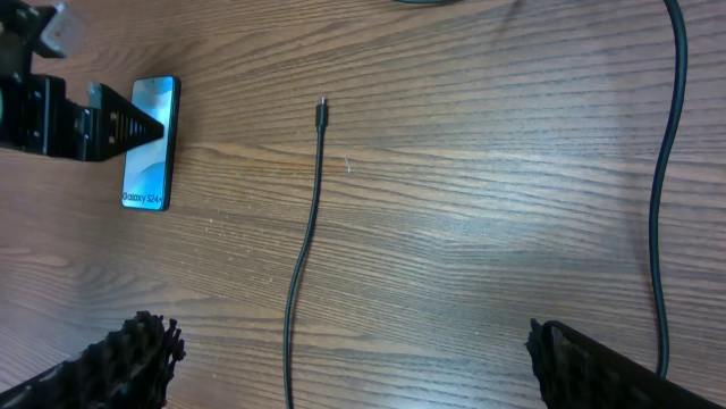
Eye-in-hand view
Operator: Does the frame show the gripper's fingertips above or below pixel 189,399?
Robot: Above
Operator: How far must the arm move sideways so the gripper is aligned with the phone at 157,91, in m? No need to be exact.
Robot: Left by 0.24 metres
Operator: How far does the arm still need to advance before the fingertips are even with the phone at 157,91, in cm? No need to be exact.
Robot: 37 centimetres
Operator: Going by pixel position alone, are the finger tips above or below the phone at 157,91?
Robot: Below
